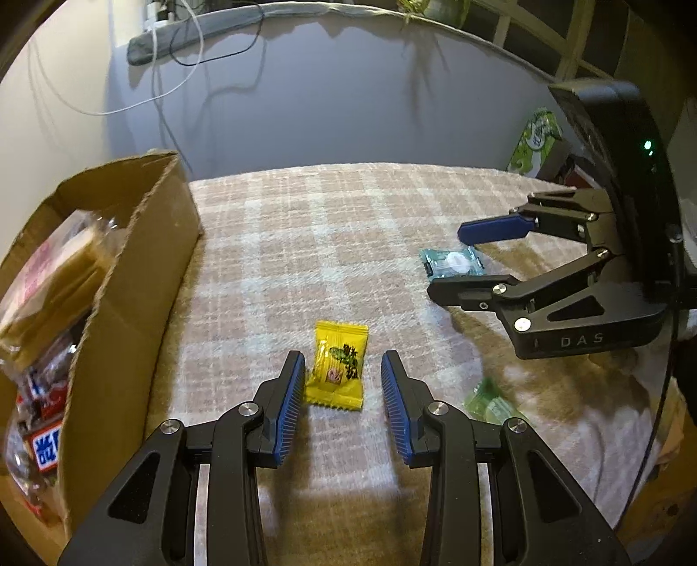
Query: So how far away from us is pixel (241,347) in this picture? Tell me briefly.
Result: From where the picture was taken, pixel (241,347) is about 13.2 cm away.
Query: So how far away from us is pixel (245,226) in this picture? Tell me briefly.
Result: From where the picture was taken, pixel (245,226) is about 17.9 cm away.
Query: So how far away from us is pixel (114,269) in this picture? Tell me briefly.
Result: From where the picture was taken, pixel (114,269) is about 7.7 cm away.
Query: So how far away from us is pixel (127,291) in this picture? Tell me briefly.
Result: From where the picture was taken, pixel (127,291) is about 8.8 cm away.
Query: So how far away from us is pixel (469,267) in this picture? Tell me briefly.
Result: From where the picture was taken, pixel (469,267) is about 17.2 cm away.
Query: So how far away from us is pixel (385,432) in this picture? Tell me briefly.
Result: From where the picture was taken, pixel (385,432) is about 11.5 cm away.
